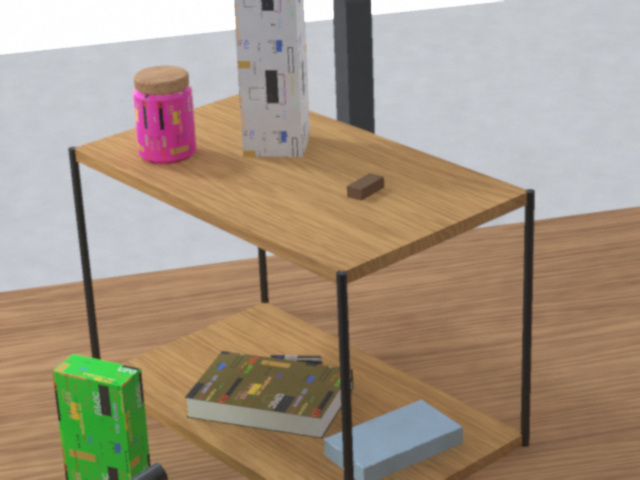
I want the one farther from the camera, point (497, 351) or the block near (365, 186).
Point (497, 351).

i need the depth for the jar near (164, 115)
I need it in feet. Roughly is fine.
6 ft.

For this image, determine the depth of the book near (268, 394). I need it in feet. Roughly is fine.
6 ft.

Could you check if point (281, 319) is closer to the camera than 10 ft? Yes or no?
Yes.

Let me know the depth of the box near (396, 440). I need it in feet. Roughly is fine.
6 ft.

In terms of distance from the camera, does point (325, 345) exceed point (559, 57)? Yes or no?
No.

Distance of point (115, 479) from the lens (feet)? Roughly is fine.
6 ft.

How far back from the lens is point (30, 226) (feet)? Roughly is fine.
15 ft.

